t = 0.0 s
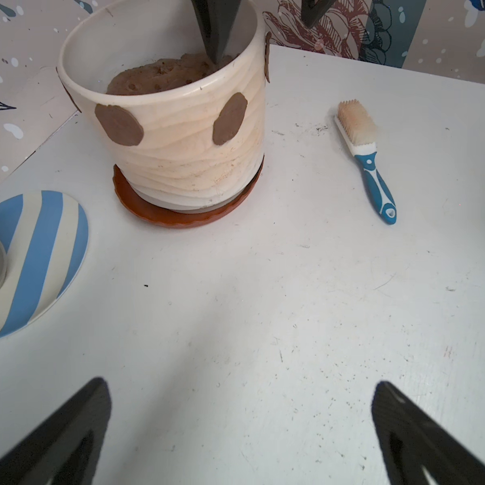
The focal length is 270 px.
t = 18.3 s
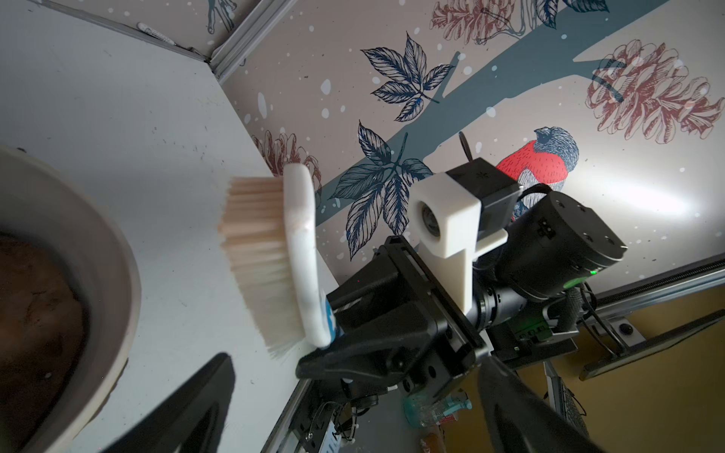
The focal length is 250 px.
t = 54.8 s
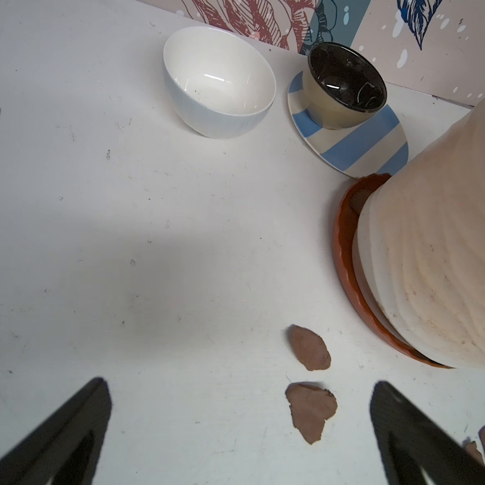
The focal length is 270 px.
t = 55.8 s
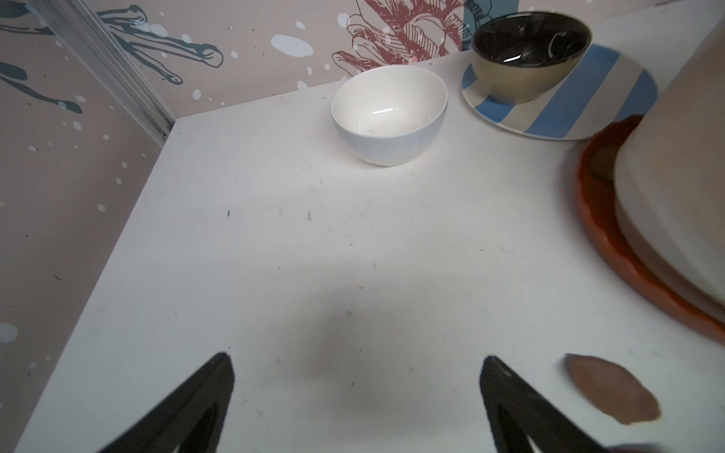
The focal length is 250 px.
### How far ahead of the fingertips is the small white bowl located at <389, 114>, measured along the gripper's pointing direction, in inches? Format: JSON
{"result_in": 10.5}

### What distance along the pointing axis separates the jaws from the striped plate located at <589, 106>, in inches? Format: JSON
{"result_in": 9.8}

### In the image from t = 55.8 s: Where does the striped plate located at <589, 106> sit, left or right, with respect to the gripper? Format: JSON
{"result": "right"}

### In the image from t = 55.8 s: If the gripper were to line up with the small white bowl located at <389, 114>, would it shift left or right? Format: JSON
{"result": "right"}

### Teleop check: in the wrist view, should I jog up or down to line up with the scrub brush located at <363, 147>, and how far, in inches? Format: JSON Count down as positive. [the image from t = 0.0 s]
{"down_in": -0.9}

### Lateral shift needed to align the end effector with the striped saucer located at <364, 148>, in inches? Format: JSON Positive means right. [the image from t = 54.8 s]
{"right_in": 6.9}

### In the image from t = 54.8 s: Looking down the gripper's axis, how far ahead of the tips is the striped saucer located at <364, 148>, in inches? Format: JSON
{"result_in": 13.5}

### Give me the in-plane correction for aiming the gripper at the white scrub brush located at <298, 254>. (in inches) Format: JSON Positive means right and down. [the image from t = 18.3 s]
{"right_in": -0.8, "down_in": -1.7}

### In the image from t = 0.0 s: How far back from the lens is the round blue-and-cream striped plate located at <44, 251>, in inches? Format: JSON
{"result_in": 14.2}

